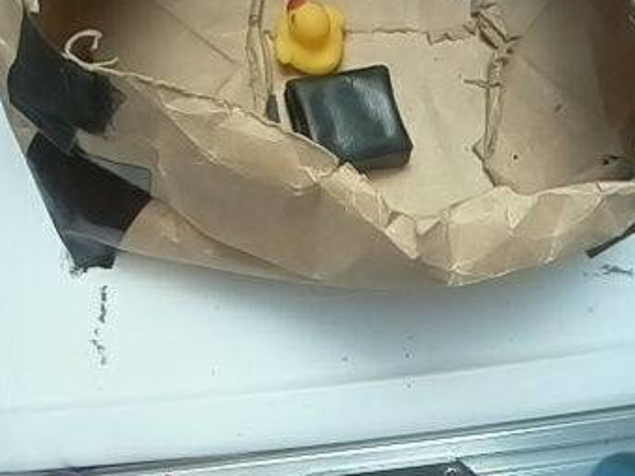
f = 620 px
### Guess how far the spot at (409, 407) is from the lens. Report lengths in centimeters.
27.5

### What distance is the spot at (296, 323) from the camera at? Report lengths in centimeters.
28.1

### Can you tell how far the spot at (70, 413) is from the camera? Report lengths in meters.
0.277

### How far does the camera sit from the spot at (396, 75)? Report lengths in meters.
0.296

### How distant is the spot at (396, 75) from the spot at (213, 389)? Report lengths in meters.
0.169

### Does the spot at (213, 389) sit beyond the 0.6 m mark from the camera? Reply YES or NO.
NO

